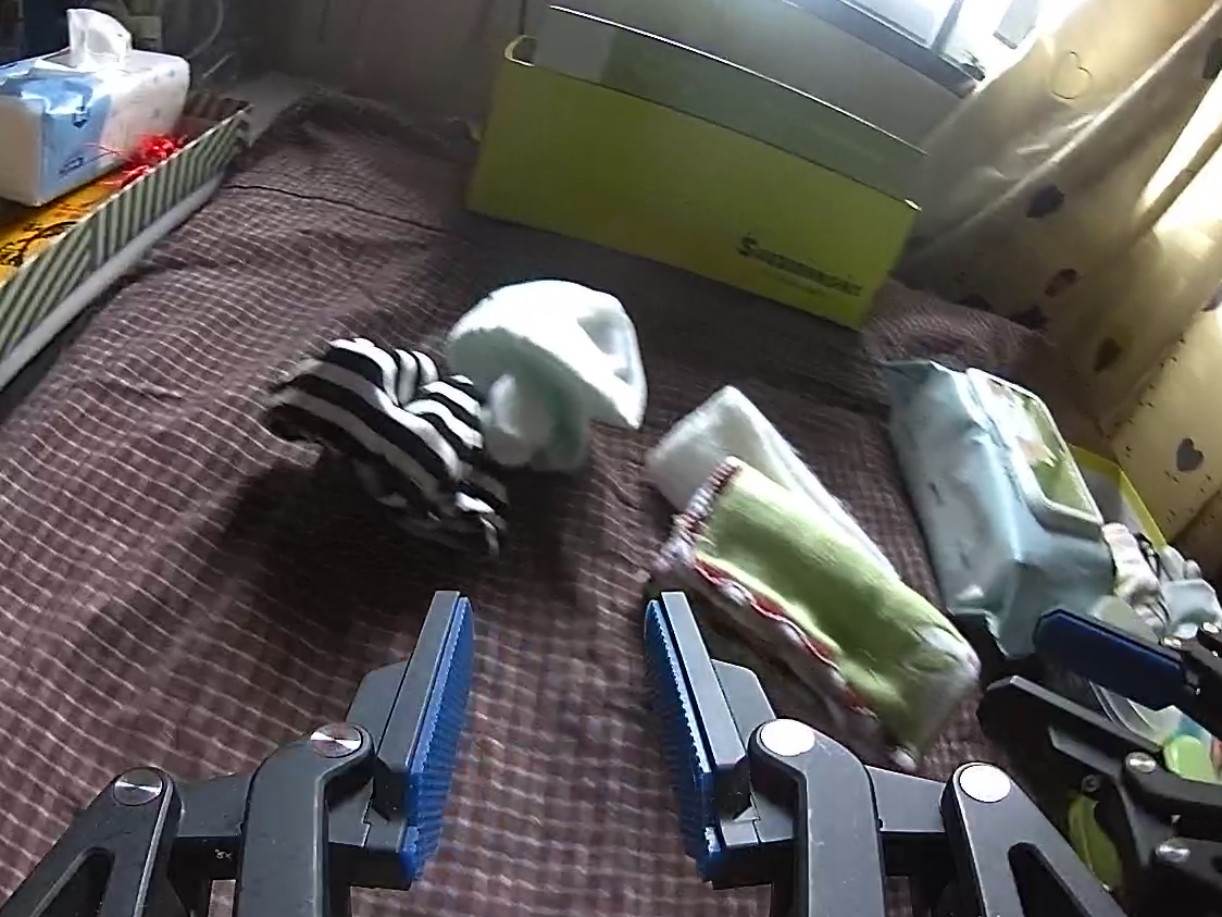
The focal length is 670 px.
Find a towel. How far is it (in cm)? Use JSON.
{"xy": [553, 358], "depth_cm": 21.9}
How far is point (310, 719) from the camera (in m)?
0.156
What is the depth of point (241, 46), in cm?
46.1
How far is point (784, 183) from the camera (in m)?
0.361
